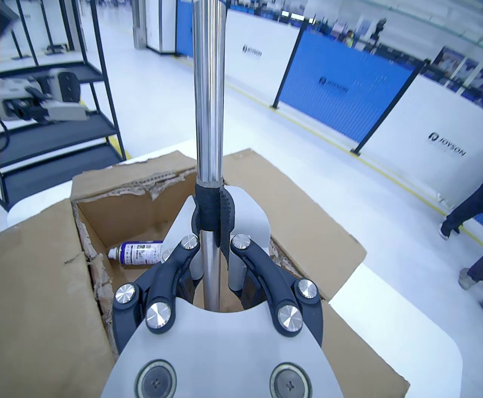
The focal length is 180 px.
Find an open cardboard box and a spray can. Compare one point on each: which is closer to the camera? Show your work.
Open cardboard box: at (45, 234), depth ≈ 22.0 cm
Spray can: at (138, 252), depth ≈ 33.1 cm
Depths: 22.0 < 33.1
Answer: open cardboard box
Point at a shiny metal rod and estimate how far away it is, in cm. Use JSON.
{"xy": [208, 94], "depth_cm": 9.1}
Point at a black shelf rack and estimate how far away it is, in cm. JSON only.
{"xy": [56, 126], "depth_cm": 109.3}
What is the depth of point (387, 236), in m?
1.548
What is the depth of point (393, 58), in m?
1.961
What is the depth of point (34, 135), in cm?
99.9
